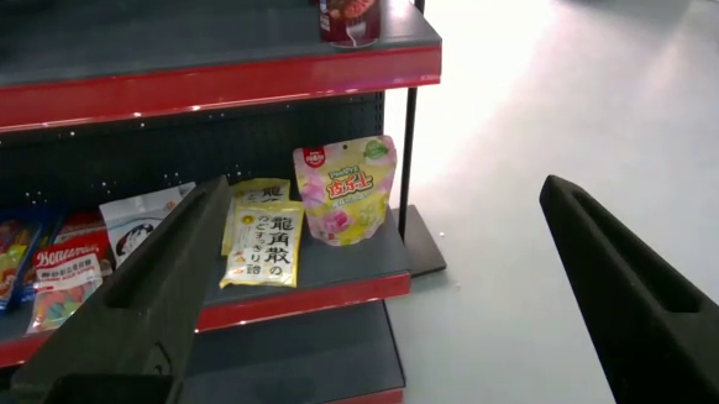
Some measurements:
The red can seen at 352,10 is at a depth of 0.4 m.
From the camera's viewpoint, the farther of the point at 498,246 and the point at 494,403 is the point at 498,246.
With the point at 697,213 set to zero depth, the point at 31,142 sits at -0.9 m.
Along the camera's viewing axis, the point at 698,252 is 1.5 m out.
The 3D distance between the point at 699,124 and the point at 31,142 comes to 2.6 m.
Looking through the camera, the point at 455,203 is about 1.6 m away.
